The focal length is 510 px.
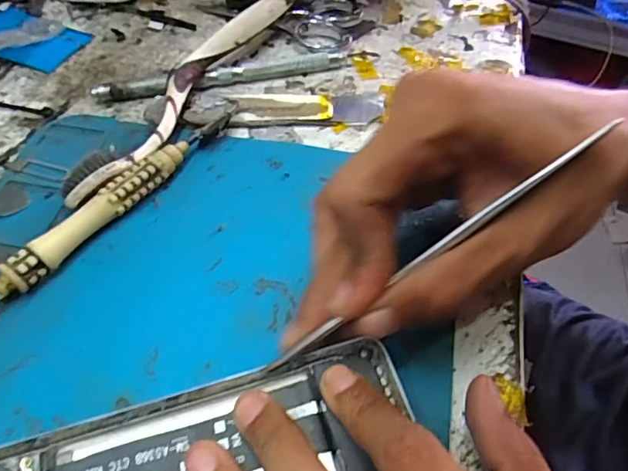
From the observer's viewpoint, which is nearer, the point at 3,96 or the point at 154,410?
the point at 154,410

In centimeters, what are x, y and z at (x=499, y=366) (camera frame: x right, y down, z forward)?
(6.5, 4.6, 17.6)

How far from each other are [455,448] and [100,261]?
14.7 centimetres

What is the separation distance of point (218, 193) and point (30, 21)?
0.177 m

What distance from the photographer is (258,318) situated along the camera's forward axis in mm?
189

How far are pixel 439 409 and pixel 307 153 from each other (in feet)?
0.420

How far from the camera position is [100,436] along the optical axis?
157 millimetres

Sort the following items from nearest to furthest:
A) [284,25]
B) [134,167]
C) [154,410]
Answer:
1. [154,410]
2. [134,167]
3. [284,25]

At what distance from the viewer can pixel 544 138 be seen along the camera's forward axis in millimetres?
150

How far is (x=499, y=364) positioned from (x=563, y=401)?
1.069ft

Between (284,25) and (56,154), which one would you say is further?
(284,25)

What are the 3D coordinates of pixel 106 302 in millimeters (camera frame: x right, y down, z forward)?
(-77, 25, 194)

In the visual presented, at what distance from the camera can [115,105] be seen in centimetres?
26.3

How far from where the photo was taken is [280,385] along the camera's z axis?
166 millimetres

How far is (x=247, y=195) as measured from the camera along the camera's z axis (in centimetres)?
22.5

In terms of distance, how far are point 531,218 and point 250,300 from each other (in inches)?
4.08

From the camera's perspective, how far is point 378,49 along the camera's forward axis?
0.972 feet

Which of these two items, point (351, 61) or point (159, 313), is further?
point (351, 61)

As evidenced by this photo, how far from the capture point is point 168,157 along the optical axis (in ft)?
0.734

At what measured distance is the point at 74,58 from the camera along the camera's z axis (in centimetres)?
28.7

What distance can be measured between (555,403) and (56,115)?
445 millimetres

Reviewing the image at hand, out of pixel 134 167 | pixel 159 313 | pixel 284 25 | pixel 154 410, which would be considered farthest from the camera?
pixel 284 25

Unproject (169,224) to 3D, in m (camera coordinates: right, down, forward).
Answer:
(-0.060, -0.005, 0.215)
